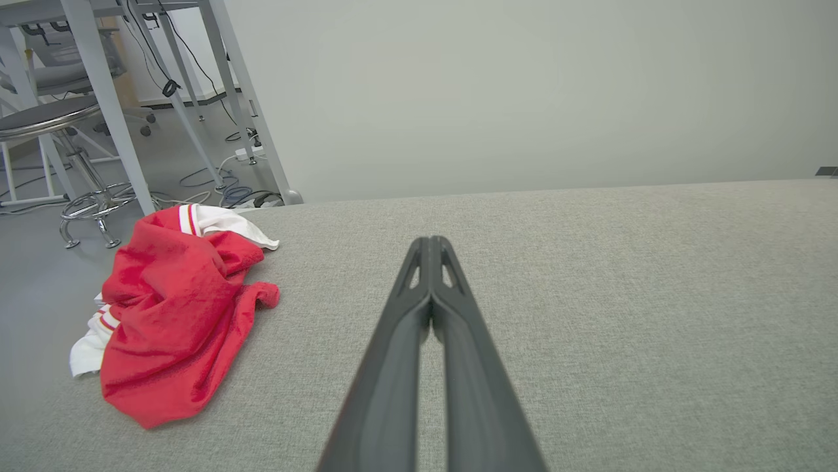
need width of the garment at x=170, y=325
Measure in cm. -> The garment at x=170, y=325: about 19.9 centimeters.
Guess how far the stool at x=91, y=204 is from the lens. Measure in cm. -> Depth: 114.5 centimeters.
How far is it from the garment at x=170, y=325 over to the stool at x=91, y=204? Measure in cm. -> That's roughly 137.8 centimeters.
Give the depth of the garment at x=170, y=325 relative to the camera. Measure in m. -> The camera is 0.242 meters from the garment at x=170, y=325.
